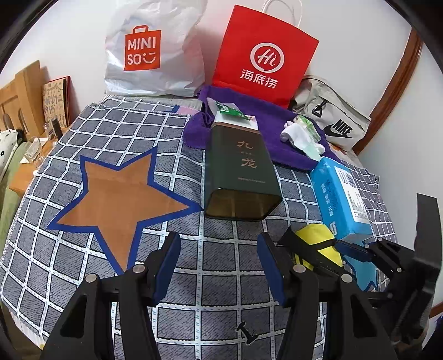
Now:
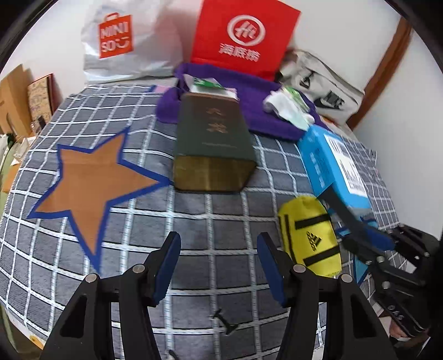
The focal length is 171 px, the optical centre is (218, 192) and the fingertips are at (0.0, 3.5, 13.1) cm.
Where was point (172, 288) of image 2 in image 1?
[203, 305]
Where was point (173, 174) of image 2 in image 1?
[203, 200]
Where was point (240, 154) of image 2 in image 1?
[268, 189]
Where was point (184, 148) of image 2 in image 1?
[219, 180]
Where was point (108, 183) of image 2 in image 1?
[138, 204]
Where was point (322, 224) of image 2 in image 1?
[330, 248]
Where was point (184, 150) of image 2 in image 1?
[219, 183]
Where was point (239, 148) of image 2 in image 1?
[267, 183]
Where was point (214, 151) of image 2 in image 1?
[247, 186]
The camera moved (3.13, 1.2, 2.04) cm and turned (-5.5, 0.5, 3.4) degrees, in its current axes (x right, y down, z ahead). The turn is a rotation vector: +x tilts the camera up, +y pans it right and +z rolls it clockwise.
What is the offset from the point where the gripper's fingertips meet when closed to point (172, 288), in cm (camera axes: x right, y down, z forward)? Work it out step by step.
In image 1: (203, 305)
Lens distortion: too large to triangulate
Depth by eye ≈ 13.3 cm
Right of the camera ≈ -4.2 cm
Down from the camera ≈ 8.7 cm
Offset = (right, down, depth) − fingertips = (-4.2, 8.7, 13.3) − (0.0, 3.5, 13.1) = (-4.2, 5.2, 0.2) cm
Between the fingers? no
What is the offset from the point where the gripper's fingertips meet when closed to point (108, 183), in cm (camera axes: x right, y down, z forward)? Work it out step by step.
In image 1: (138, 204)
Lens distortion: too large to triangulate
Depth by eye ≈ 16.8 cm
Right of the camera ≈ -12.8 cm
Down from the camera ≈ -1.0 cm
Offset = (right, down, depth) − fingertips = (-12.8, -1.0, 16.8) − (0.0, 3.5, 13.1) = (-12.8, -4.5, 3.7) cm
Between the fingers? no
